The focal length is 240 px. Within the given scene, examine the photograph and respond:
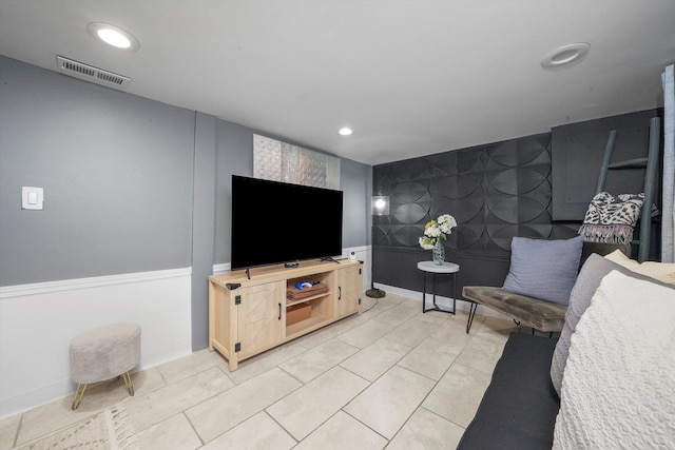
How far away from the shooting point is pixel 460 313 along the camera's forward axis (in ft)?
10.3

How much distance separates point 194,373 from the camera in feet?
6.30

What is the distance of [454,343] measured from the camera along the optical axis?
2381 millimetres

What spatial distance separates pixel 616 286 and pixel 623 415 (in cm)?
47

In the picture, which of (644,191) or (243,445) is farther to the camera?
(644,191)

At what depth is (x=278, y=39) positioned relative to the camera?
4.42ft

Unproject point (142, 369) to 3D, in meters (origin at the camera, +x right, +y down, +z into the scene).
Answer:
(-1.57, 1.17, 1.96)

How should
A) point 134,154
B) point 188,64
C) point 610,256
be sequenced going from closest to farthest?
point 610,256, point 188,64, point 134,154

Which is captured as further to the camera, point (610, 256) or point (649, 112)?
point (649, 112)

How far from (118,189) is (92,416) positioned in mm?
1515

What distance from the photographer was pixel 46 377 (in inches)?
63.3

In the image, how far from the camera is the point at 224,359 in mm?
2115

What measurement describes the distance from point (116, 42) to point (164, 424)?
2.22 meters

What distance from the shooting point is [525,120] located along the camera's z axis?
94.2 inches

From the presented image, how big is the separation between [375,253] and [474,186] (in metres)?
1.82

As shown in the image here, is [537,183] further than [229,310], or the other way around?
[537,183]

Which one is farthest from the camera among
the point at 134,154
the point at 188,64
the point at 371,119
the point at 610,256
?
the point at 371,119

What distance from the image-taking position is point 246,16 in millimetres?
1200

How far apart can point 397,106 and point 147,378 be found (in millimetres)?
2986

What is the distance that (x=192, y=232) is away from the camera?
221 cm

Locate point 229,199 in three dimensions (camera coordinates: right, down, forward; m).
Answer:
(-1.09, -0.26, 2.45)

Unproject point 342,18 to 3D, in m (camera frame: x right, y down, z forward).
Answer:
(0.02, -1.03, 1.21)

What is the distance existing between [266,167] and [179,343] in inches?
73.5
